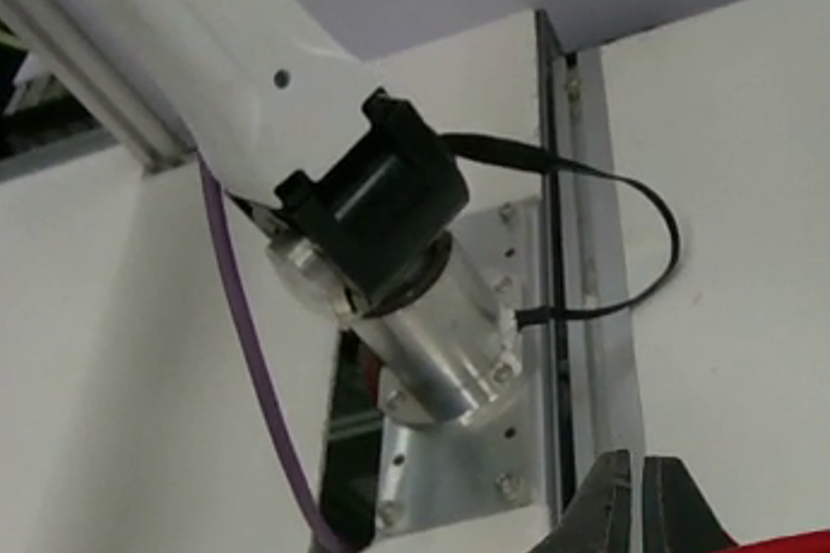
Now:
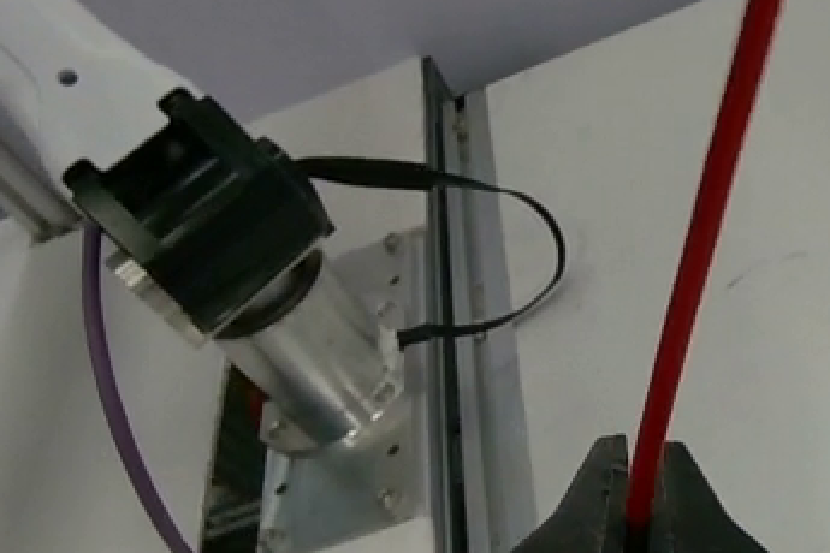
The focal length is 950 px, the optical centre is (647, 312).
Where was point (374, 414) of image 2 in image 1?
[491, 395]
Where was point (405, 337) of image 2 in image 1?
[522, 318]
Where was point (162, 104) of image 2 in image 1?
moved
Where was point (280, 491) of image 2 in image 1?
[398, 463]
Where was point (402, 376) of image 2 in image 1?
[520, 356]
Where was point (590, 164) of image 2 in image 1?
[708, 145]
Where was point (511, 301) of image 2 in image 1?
[627, 287]
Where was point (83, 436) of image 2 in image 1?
[200, 383]
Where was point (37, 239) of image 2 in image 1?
[148, 171]
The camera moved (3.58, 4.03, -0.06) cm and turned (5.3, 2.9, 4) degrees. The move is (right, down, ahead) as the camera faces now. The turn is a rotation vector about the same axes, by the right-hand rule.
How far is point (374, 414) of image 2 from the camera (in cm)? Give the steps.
In image 1: (491, 395)
Lens distortion: small
With the camera's turn undone = (491, 395) rotated by (-5.3, -2.9, -4) degrees = (448, 498)
Shift in y = 498 - 414 = 84 px
Pixels from centre = 498 - 312 = 186 px
Depth = (focal length * move down - pixels from centre * move ahead) / shift = (950 * 4.03 - 186 * (-0.06)) / 84 = (3828.5 - (-11.16)) / 84 = 3839.66 / 84 = 45.7 cm
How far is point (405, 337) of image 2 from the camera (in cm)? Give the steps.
In image 1: (522, 318)
Lens distortion: small
With the camera's turn undone = (522, 318) rotated by (-5.3, -2.9, -4) degrees = (476, 417)
Shift in y = 417 - 337 = 80 px
Pixels from centre = 417 - 312 = 105 px
Depth = (focal length * move down - pixels from centre * move ahead) / shift = (950 * 4.03 - 105 * (-0.06)) / 80 = (3828.5 - (-6.3)) / 80 = 3834.8 / 80 = 47.9 cm
